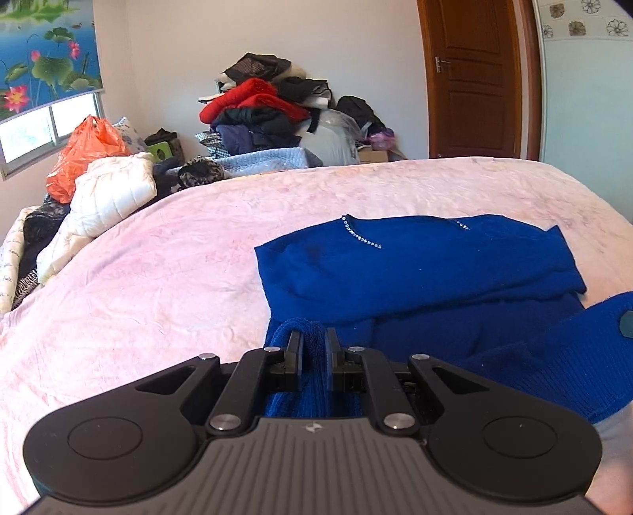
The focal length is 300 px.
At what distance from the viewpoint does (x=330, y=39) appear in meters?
1.896

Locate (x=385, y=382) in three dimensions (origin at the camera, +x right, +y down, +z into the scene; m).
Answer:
(0.020, 0.034, 0.077)

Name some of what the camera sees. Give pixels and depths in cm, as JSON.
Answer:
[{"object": "white quilted jacket", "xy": [111, 198], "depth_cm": 68.3}, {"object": "royal-blue knit sweater", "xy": [415, 273], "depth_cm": 35.6}, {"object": "pink bedspread", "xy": [158, 285], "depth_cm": 42.0}, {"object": "orange plastic bag", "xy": [83, 155], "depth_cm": 79.7}, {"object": "wooden door", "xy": [479, 79], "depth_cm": 185.9}]

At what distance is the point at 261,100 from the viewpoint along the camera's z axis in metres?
1.608

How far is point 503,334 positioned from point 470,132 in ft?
8.336

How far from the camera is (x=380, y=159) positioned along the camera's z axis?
2047 mm

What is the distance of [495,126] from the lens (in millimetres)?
2066

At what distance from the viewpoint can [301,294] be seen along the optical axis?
344mm

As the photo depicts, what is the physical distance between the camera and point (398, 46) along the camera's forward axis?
185.4cm

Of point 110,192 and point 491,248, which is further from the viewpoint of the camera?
point 110,192

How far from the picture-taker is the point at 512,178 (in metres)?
0.591

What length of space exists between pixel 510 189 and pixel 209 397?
70.2cm

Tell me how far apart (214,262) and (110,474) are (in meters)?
0.437

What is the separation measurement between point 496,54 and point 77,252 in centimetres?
301.5

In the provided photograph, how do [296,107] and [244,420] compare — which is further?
[296,107]

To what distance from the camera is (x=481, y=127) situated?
2.098 meters

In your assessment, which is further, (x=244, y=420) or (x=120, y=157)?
(x=120, y=157)

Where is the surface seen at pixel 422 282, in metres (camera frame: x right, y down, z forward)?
(0.131, 0.023, 0.340)
